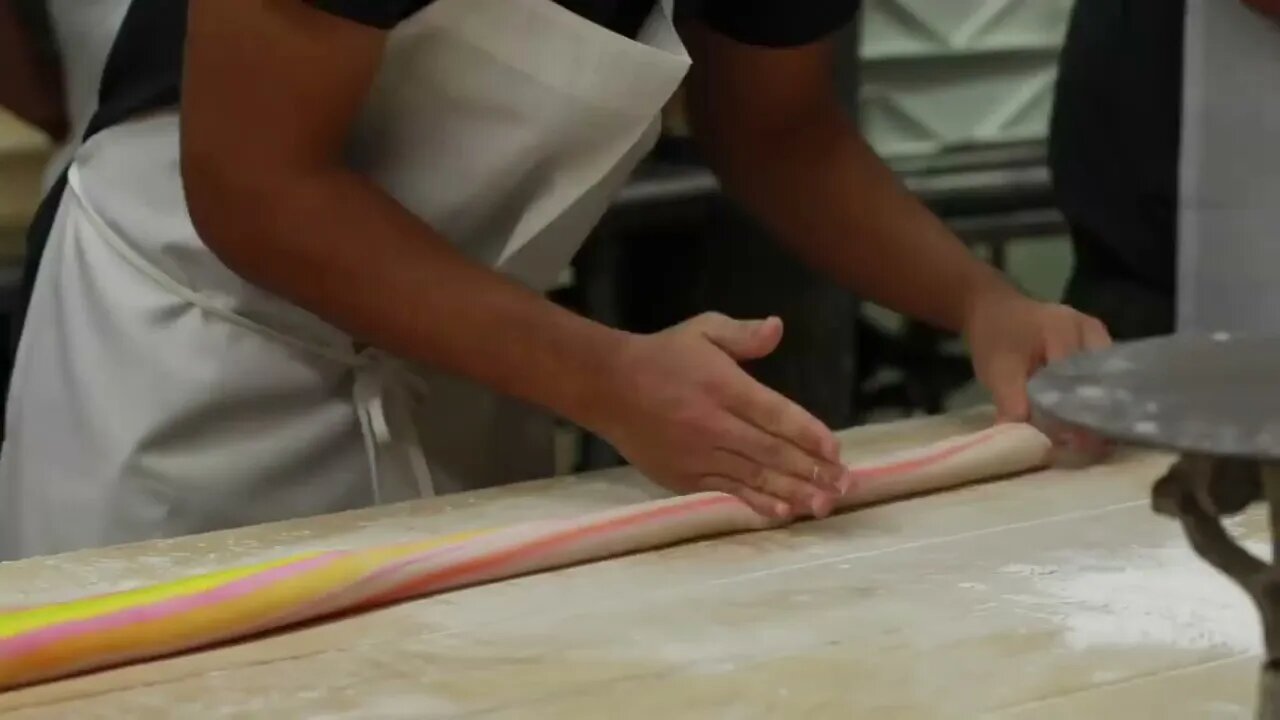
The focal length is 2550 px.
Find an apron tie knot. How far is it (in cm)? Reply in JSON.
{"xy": [391, 427], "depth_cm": 159.5}
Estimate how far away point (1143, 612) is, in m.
1.301
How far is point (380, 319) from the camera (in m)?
1.464
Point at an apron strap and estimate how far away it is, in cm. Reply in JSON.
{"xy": [366, 367], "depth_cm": 158.0}
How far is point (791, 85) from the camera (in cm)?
172.4
